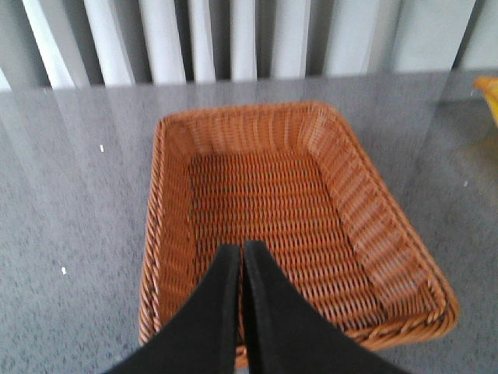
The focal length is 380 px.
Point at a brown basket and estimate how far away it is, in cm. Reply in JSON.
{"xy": [281, 174], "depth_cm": 48.5}
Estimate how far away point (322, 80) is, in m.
0.718
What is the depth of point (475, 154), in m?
0.546
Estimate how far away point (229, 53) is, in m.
0.703
